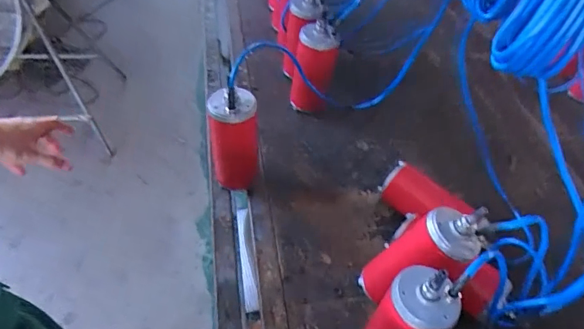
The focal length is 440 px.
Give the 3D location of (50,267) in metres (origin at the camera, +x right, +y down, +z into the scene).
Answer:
(-0.847, 0.361, 1.533)

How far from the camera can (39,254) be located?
1.542 meters

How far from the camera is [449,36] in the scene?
0.683 meters

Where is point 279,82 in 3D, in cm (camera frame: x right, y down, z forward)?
(-2.8, -18.2, 97.2)

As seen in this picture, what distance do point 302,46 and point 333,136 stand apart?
0.179 metres

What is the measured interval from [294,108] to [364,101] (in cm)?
14.9

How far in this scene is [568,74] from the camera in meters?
0.885

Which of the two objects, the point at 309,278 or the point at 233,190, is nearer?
the point at 309,278

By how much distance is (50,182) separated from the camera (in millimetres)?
1649

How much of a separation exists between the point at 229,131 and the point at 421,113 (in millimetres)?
365

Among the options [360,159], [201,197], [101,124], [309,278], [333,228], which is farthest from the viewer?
[101,124]

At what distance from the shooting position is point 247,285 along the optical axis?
648 millimetres

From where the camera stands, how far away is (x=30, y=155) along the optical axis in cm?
64.9

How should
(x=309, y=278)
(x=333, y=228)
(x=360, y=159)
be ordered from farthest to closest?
(x=360, y=159) > (x=333, y=228) > (x=309, y=278)

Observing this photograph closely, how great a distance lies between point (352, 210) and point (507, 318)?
0.282m

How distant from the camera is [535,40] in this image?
41.6 cm

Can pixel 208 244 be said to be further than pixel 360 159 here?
Yes

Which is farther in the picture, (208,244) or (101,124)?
(101,124)

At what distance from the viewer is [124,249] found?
158.5 centimetres

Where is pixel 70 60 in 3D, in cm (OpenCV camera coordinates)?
(-104.1, -48.7, 205.4)

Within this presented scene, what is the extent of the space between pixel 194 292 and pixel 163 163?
555mm

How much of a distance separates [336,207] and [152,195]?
1097 mm

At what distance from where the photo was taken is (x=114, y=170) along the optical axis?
173.9 cm
